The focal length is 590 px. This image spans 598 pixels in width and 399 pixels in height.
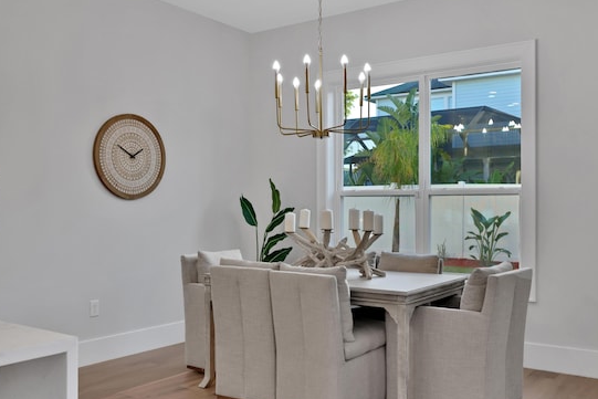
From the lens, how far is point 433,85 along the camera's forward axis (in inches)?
187

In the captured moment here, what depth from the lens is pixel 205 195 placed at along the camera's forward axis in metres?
5.32

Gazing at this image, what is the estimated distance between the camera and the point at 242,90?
18.8 ft

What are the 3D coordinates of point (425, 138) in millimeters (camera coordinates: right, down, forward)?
(1016, -490, 4766)

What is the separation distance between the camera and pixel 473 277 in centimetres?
299

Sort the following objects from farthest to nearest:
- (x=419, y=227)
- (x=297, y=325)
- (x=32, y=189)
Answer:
(x=419, y=227) > (x=32, y=189) > (x=297, y=325)

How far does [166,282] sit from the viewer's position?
4951 millimetres

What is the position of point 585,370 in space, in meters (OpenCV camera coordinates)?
(1.94, 1.16, 3.94)

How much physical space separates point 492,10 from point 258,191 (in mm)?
2645

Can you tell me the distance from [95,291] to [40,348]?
3036 mm

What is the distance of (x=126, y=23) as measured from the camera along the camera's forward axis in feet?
15.3

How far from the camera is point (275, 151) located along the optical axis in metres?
5.62

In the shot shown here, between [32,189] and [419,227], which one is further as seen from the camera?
[419,227]

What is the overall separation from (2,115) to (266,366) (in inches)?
91.0

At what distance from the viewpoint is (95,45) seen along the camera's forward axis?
174 inches

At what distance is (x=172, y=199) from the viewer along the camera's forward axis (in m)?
5.00

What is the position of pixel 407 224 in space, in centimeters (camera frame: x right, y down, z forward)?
(89, 21, 487)

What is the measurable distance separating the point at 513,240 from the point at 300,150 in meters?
2.07

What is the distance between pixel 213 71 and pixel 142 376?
108 inches

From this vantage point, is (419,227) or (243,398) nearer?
(243,398)

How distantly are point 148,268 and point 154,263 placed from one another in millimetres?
64

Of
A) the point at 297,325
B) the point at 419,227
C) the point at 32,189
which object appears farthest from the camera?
the point at 419,227

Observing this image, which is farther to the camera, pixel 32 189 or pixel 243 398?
pixel 32 189
